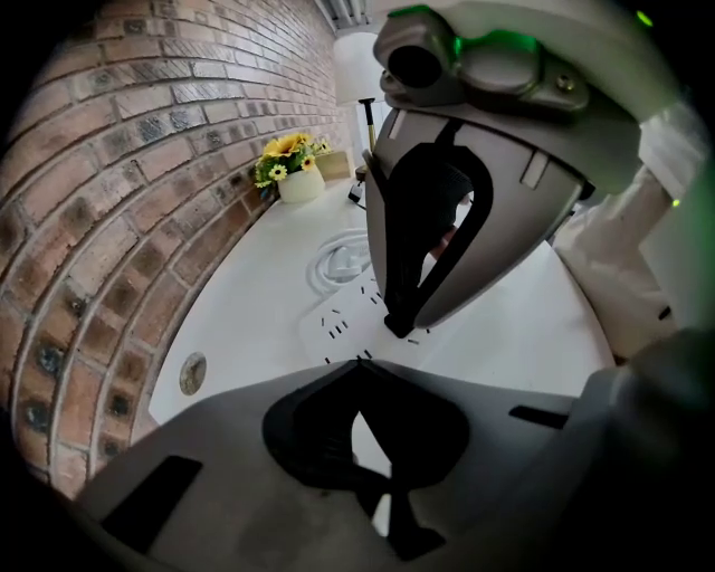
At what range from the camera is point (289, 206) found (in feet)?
1.337

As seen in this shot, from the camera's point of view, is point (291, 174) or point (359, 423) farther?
point (291, 174)

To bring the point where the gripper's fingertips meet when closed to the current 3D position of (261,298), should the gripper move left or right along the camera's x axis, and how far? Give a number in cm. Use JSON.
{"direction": "left", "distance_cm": 13.7}

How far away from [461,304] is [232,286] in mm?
300

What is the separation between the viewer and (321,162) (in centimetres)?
45.7

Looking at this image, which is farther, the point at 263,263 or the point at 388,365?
the point at 263,263

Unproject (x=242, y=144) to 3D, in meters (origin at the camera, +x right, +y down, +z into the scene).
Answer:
(-0.301, -0.355, 0.313)

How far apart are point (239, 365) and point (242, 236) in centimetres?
32.6

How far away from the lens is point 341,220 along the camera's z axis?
300 millimetres

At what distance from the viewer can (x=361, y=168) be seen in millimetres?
454

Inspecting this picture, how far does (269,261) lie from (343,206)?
0.192 meters

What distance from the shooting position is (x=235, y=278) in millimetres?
247

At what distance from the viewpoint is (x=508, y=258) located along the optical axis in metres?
0.061

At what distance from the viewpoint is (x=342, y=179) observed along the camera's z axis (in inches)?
18.98

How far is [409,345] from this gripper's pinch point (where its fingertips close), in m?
0.041

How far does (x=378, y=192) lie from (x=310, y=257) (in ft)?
0.541

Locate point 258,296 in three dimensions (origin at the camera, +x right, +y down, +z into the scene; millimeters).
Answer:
(-137, 21, 209)

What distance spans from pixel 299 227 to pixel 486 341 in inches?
13.35

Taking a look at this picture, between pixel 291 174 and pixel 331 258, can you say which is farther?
pixel 291 174

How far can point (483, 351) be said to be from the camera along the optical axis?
0.121 metres

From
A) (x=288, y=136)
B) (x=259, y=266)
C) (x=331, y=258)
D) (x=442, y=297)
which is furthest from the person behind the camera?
(x=288, y=136)

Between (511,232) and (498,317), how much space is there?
120mm

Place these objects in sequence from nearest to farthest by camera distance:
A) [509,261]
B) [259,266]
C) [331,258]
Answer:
[509,261] < [331,258] < [259,266]

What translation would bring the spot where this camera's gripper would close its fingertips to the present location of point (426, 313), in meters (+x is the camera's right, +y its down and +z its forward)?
(0.033, -0.033, -0.012)

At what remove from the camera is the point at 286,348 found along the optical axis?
0.156 metres

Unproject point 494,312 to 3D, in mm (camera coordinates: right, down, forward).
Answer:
(135, 31, 141)

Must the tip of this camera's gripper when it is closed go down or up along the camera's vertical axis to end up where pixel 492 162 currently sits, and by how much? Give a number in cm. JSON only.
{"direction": "up", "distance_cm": 10.6}
